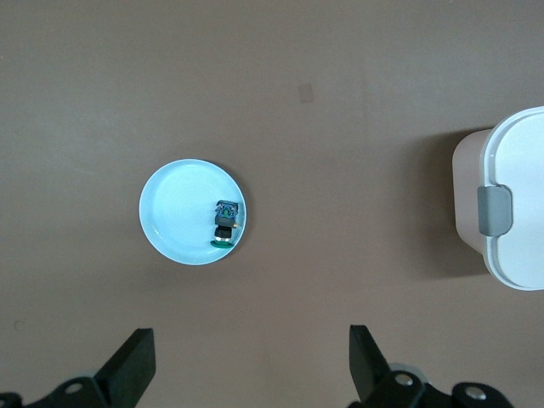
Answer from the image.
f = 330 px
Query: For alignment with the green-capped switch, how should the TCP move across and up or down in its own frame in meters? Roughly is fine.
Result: left: 0.07; up: 0.00
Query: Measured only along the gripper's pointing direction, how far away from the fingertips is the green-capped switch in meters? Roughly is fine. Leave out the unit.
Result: 0.39
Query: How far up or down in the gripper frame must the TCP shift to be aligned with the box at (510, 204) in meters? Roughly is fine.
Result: up: 0.04
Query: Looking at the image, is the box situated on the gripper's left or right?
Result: right
